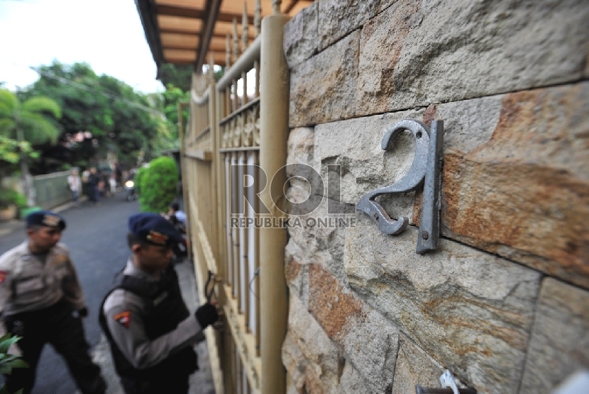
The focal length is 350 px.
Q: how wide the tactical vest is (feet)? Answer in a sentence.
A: The real-world width of the tactical vest is close to 1.4 feet.
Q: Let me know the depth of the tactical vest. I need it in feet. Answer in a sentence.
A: The depth at the tactical vest is 5.5 feet.
